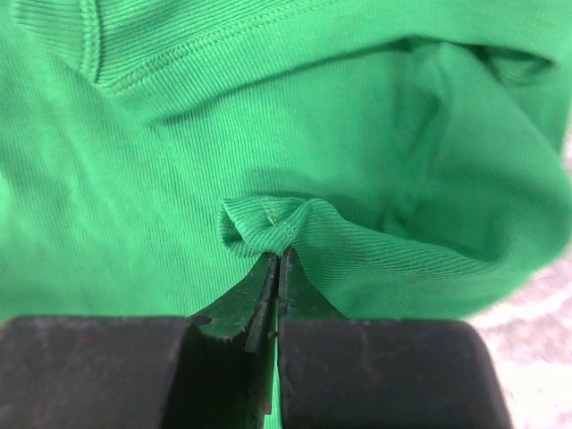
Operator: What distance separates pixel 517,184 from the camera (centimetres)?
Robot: 12.5 cm
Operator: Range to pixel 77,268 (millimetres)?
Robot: 174 mm
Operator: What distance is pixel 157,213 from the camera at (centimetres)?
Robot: 16.5 cm
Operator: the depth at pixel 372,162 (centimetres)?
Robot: 15.4 cm
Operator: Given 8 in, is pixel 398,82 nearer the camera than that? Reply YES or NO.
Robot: YES
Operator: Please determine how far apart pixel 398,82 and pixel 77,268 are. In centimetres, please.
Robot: 17.5 cm
